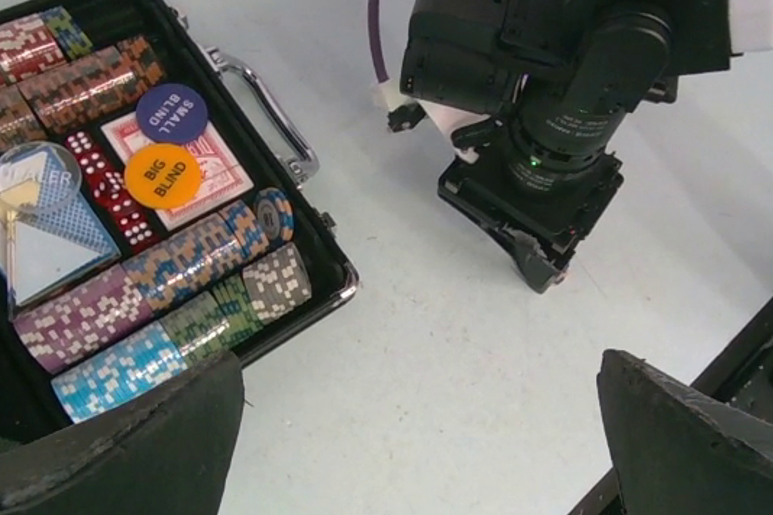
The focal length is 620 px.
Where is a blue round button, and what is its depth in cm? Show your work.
Location: (172, 113)
Opposite edges: (136, 114), (207, 114)
Span in pixels = 207 - 136 = 71 px
True span: about 4.7 cm
Distance from the camera = focal length * true span / span in pixels = 620 * 4.7 / 71 = 41.0 cm
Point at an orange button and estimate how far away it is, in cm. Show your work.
Location: (164, 169)
Opposite edges: (125, 176), (201, 176)
Span in pixels = 201 - 125 = 76 px
True span: about 4.9 cm
Distance from the camera = focal length * true span / span in pixels = 620 * 4.9 / 76 = 40.0 cm
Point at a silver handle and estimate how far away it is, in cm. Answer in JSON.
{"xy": [301, 162], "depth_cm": 46.1}
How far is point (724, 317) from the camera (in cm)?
51.5
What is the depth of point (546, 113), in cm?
31.7
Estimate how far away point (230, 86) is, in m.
0.479
